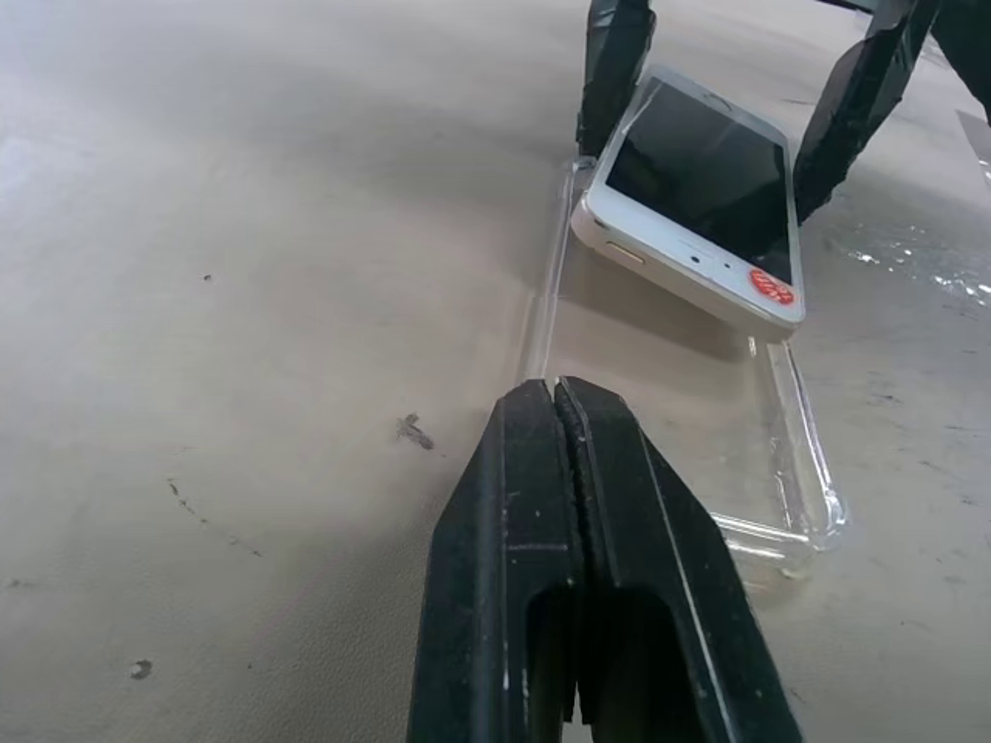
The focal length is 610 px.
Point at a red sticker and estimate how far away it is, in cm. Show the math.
Position in the image: (776, 290)
Opposite edges: (749, 275), (794, 300)
Span in the image = √((794 - 749)² + (300 - 275)²) = 51 px
True span ≈ 1.1 cm
Distance from the camera = focal length × true span / span in the image = 610 × 1.1 / 51 = 13.2 cm
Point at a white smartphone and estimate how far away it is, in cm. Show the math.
Position in the image: (686, 205)
Opposite edges: (607, 146), (797, 249)
Span in the image = √((797 - 607)² + (249 - 146)²) = 216 px
True span ≈ 5.3 cm
Distance from the camera = focal length × true span / span in the image = 610 × 5.3 / 216 = 15.0 cm
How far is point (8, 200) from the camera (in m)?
0.12
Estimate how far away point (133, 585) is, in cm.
8.0
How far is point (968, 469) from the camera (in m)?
0.13
